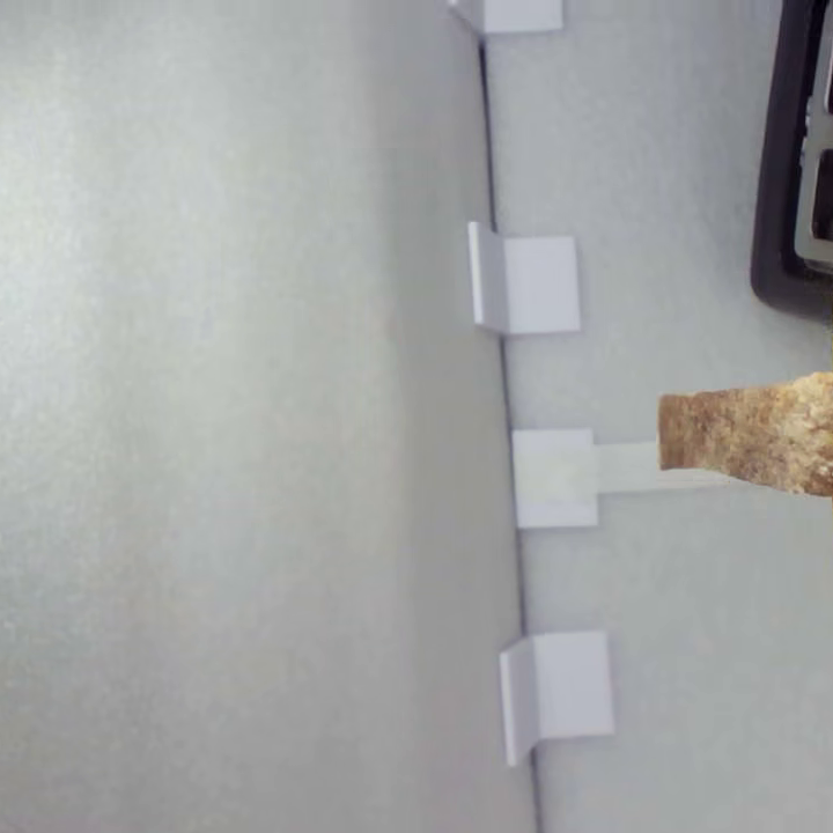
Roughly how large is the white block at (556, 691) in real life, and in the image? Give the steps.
Real span: about 7.4 cm
Opposite edges: (552, 634), (560, 738)
Apparent span = sqrt((560 - 552)^2 + (738 - 634)^2) = 104 px
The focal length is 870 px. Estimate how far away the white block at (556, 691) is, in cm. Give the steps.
Distance = focal length * real span / apparent span = 870 * 7.4 / 104 = 61.9 cm
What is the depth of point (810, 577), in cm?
66.5
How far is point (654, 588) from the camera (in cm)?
64.6
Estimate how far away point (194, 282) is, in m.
0.414
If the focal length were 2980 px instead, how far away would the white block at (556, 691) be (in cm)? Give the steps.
Distance = focal length * real span / apparent span = 2980 * 7.4 / 104 = 212.0 cm
